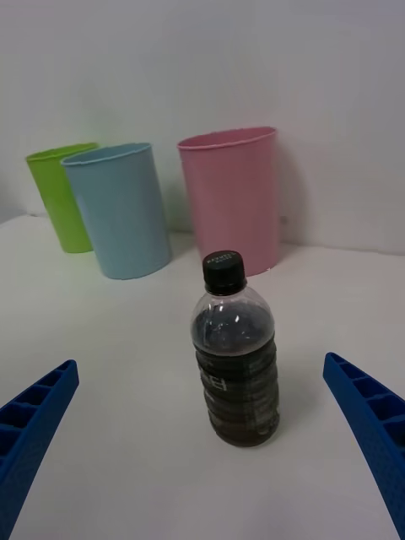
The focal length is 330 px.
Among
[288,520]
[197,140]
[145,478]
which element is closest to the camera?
[288,520]

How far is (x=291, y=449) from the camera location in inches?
11.55

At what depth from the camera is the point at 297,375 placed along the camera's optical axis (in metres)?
0.37

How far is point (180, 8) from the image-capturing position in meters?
0.55

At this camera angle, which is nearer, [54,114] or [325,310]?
[325,310]

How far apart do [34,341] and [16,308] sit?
0.13 meters

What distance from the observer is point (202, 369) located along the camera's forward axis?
27.4cm

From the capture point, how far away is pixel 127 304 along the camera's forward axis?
0.55 meters

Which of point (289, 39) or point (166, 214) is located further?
point (166, 214)

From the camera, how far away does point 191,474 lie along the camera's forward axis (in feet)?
0.94

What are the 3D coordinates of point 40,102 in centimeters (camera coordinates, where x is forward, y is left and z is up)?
(83.7, 40.4, 43.5)

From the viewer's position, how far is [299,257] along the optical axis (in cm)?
60.2

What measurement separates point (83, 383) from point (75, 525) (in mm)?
160

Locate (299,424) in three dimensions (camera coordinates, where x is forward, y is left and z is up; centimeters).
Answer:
(31.3, -9.6, -14.5)

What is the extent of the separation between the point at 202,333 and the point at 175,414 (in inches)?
5.51

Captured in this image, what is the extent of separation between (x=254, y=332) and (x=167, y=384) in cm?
17.7

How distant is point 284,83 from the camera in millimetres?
524
